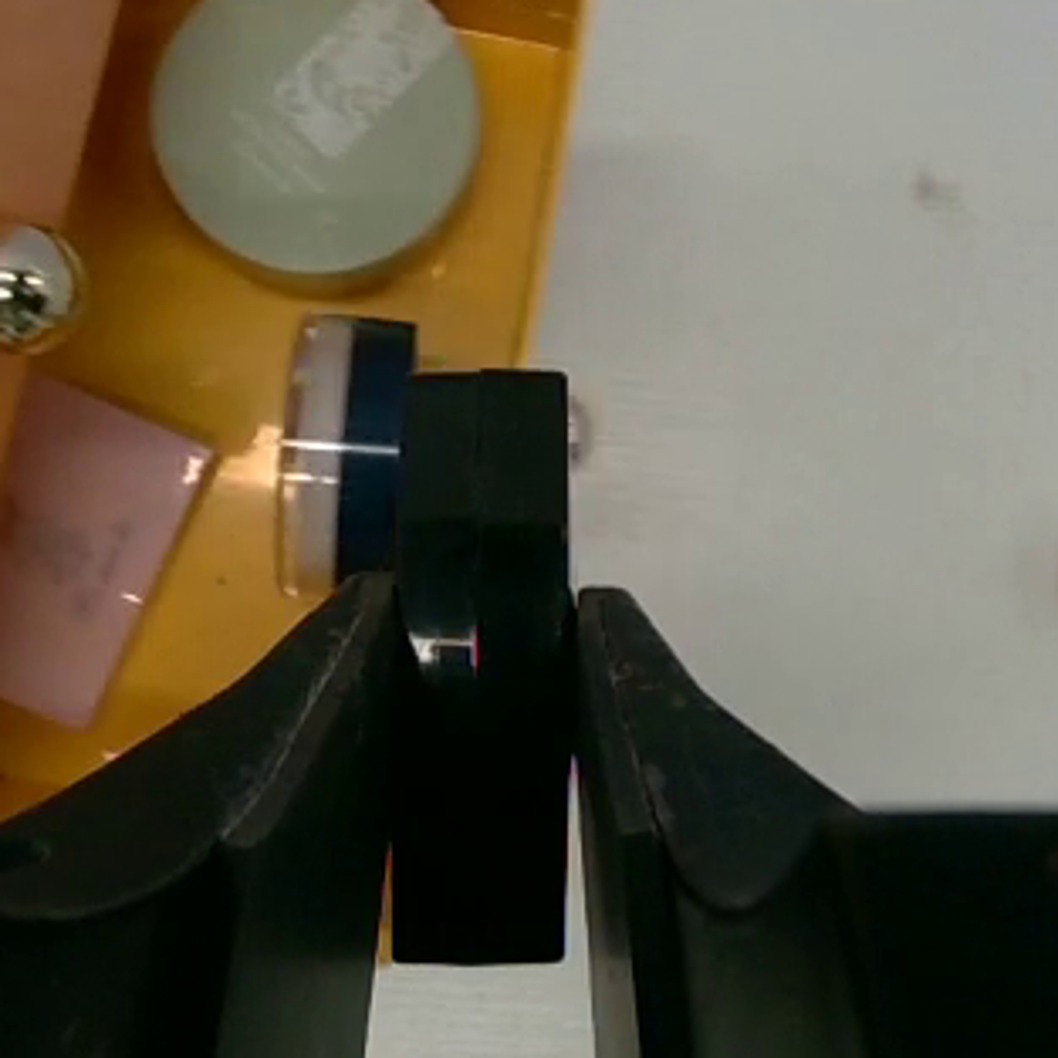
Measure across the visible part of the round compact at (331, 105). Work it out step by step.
Physical size ≈ 7.5 cm
Opposite edges: (188, 216), (443, 20)
Apparent size = sqrt((443 - 188)^2 + (216 - 20)^2) = 322 px
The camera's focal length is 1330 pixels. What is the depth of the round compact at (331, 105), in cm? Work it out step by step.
Distance from the camera = focal length * physical size / apparent size = 1330 * 7.5 / 322 = 31.0 cm
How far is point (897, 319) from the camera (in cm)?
44.5
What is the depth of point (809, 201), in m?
0.45
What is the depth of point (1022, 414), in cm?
44.6
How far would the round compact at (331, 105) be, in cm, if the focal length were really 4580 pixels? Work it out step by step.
Distance from the camera = focal length * physical size / apparent size = 4580 * 7.5 / 322 = 106.7 cm
